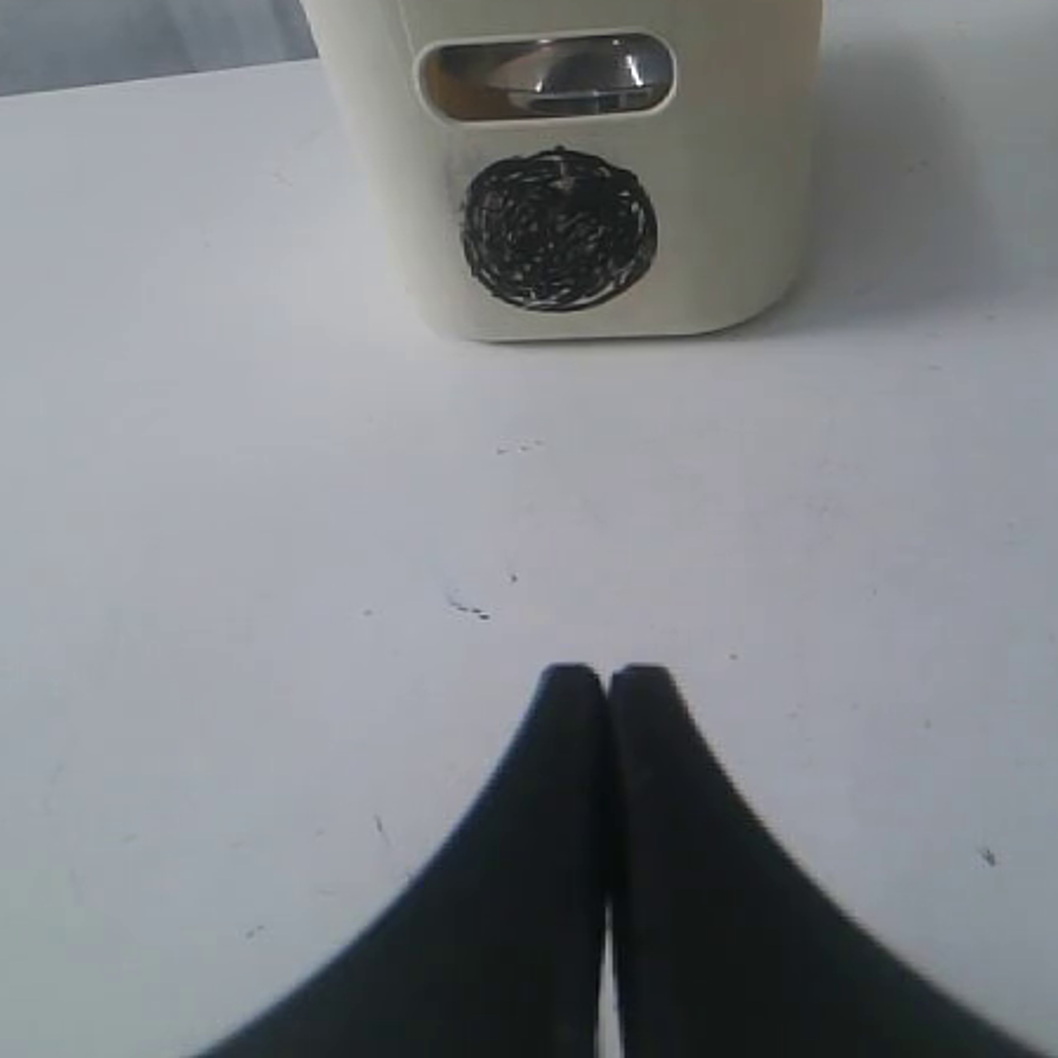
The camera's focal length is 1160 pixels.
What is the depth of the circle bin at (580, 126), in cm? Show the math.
True size ≈ 15.2 cm
Edge pixels: (354, 134), (811, 134)
Size in pixels = 811 - 354 = 457 px
Distance from the camera = focal length * true size / size in pixels = 1160 * 15.2 / 457 = 38.6 cm
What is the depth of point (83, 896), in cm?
27.3
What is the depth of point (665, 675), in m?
0.302
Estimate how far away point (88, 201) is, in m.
0.572
